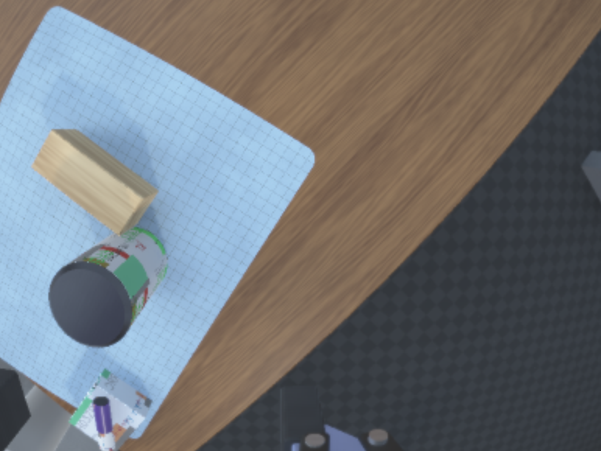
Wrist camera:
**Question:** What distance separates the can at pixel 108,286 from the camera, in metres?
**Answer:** about 0.25 metres

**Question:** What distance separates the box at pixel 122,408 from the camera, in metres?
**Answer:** about 0.36 metres

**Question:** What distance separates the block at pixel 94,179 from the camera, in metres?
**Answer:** about 0.30 metres

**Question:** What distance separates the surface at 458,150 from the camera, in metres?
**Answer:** about 0.38 metres

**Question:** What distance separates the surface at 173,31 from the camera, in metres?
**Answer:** about 0.33 metres

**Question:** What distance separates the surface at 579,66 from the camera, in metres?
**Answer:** about 1.19 metres

